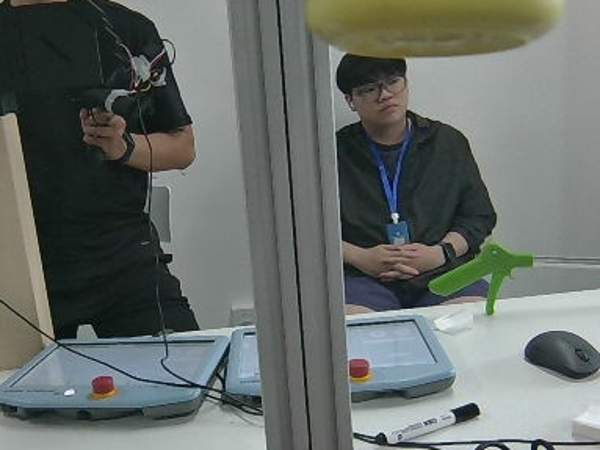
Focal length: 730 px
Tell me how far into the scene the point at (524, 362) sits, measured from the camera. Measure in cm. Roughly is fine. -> 102 centimetres.
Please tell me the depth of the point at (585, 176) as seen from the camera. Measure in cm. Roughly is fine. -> 259 centimetres.
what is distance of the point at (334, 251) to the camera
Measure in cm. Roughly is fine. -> 49 centimetres.
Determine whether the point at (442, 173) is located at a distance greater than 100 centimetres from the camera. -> Yes.
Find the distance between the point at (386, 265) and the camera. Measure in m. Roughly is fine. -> 1.96 metres.
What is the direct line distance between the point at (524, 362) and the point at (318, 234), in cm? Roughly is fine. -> 64 centimetres.
